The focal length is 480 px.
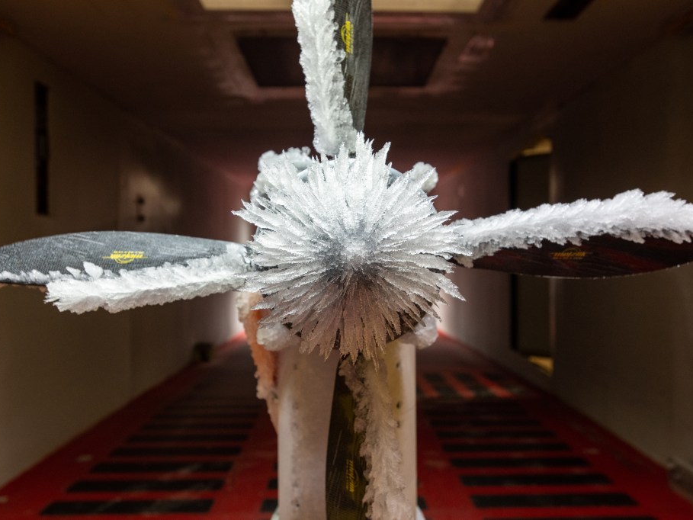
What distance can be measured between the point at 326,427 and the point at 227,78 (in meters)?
2.44

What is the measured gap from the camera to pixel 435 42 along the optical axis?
2331 mm

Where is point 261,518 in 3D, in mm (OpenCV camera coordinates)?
(-325, 993, 1840)

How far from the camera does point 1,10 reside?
1998 mm

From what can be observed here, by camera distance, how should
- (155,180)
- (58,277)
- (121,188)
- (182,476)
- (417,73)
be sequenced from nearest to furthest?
(58,277) → (182,476) → (417,73) → (121,188) → (155,180)

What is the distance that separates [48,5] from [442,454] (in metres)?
2.70

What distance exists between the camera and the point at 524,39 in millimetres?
2282

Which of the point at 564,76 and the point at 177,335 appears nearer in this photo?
the point at 564,76

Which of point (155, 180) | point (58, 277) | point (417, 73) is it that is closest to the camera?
point (58, 277)

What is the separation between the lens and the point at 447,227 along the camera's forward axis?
21.1 inches

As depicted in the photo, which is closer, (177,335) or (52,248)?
(52,248)

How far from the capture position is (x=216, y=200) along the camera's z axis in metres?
5.79

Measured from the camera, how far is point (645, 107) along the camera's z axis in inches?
93.6

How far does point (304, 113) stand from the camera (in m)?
3.28

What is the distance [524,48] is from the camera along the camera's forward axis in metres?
2.38

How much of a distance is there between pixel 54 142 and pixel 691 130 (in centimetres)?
311

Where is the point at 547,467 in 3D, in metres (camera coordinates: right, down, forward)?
(0.96, 0.99, 2.27)

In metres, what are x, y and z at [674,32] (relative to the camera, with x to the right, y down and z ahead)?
(1.47, -1.02, 2.12)

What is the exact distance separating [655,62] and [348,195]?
2.51 metres

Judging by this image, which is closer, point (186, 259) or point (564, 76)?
point (186, 259)

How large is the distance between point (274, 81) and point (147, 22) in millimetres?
820

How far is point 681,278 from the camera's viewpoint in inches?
82.6

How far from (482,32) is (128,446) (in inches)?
109
